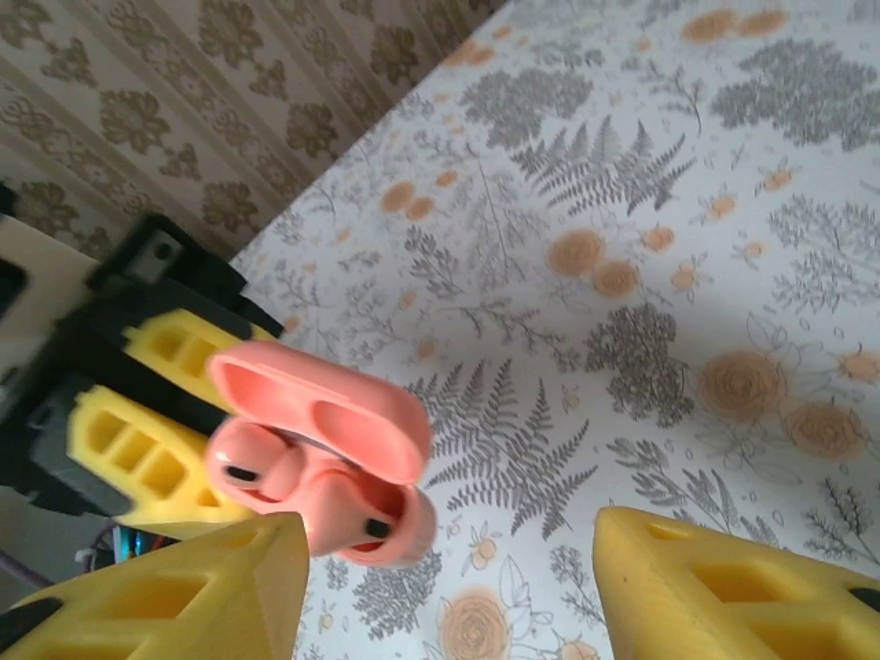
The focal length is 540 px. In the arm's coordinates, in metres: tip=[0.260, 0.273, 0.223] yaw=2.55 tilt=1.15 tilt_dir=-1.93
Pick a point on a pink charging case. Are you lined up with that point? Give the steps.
Pink charging case: pixel (327, 443)
Where the gripper would land if lowered vertically: (663, 655)
Gap right in the image: about -0.031 m
Gap up in the image: about 0.025 m
Image right, in the arm's axes = (cos(yaw), sin(yaw)) = (cos(2.55), sin(2.55)) = (-0.830, 0.558)
Image up, in the arm's axes = (-sin(yaw), cos(yaw)) = (-0.558, -0.830)
Move = gap right * image right + gap up * image up = -0.031 * (-0.830, 0.558) + 0.025 * (-0.558, -0.830) = (0.012, -0.038) m
New position = tip + move = (0.260, 0.273) + (0.012, -0.038) = (0.272, 0.235) m
Distance to move = sqrt(0.012^2 + (-0.038)^2) = 0.040 m
Lined up (within 0.02 m)? 0.040 >= 0.02, so no
